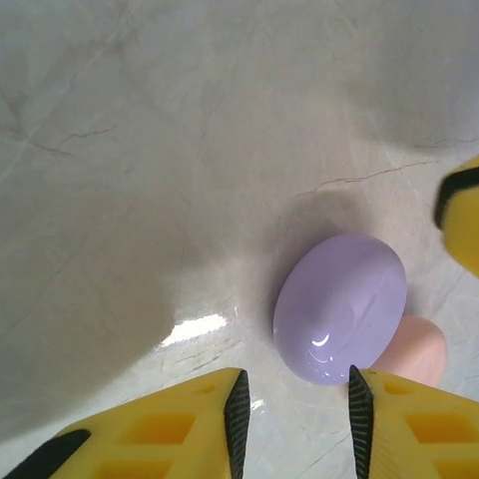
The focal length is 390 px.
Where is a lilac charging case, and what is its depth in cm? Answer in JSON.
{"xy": [340, 303], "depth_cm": 10.9}
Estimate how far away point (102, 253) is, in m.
0.082
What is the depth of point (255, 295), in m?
0.114
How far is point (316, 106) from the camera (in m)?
0.107
